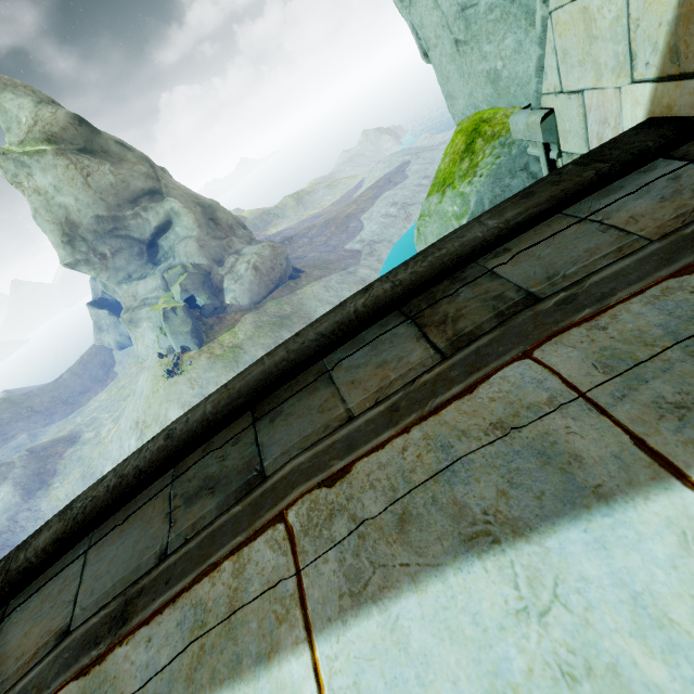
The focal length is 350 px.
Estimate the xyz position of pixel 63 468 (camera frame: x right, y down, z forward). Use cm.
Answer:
(-2893, 1245, 3541)

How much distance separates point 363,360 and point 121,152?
146ft

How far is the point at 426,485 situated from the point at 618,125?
2.28 metres

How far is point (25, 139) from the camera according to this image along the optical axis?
1239 inches

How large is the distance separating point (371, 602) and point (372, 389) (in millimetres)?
728

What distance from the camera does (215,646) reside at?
975mm

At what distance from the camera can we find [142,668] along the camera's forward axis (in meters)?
1.04

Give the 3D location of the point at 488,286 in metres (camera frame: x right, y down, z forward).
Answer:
(0.62, -0.27, 1.53)

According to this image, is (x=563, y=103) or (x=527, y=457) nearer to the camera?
(x=527, y=457)

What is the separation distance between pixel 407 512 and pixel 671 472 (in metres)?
0.61

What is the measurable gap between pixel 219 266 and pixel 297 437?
36348 mm

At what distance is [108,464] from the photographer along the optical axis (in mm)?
32281

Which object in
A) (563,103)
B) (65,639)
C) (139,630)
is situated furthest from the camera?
(563,103)

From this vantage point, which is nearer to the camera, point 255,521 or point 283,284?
point 255,521

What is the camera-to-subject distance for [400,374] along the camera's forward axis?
1.40 metres

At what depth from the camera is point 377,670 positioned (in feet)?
2.47

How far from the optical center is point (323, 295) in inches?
1374

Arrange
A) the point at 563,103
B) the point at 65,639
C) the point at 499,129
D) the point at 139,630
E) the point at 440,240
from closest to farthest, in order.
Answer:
the point at 139,630 → the point at 65,639 → the point at 440,240 → the point at 563,103 → the point at 499,129

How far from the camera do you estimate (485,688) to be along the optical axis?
2.15ft

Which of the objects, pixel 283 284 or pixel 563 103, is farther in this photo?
pixel 283 284

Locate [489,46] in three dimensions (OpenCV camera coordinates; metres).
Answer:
(1.31, -2.76, 3.18)

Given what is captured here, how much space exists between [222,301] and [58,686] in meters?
33.8

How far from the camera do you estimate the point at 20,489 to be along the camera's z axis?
33344 mm
